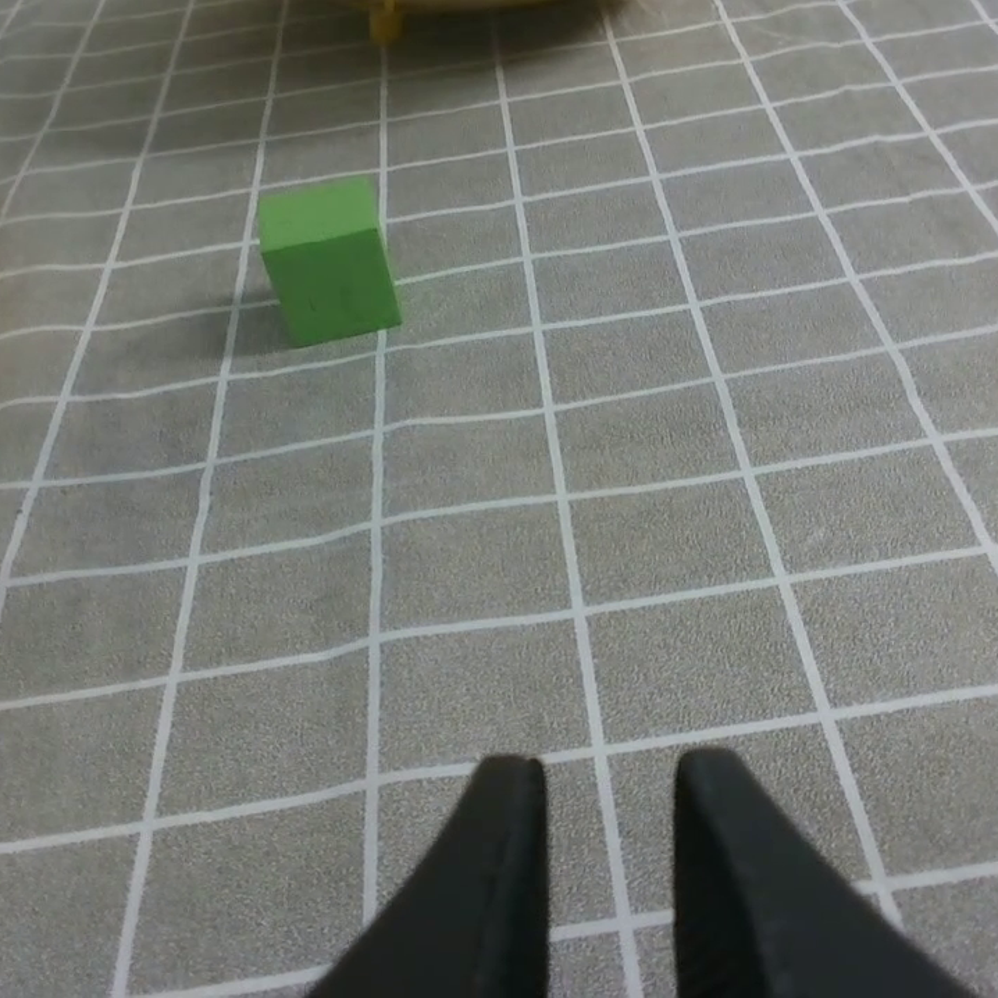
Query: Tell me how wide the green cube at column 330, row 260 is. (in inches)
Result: 1.4
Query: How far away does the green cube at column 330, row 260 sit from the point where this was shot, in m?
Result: 0.373
